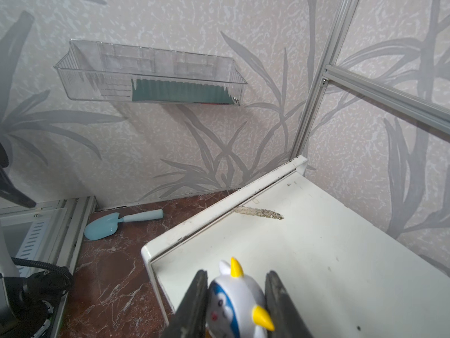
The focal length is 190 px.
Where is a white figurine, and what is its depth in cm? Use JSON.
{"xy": [238, 317], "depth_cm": 7.5}
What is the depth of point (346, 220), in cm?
20.2
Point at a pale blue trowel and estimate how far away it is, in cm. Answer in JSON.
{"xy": [101, 228], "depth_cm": 51.5}
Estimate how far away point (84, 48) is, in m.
0.394
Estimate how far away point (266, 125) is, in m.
0.668
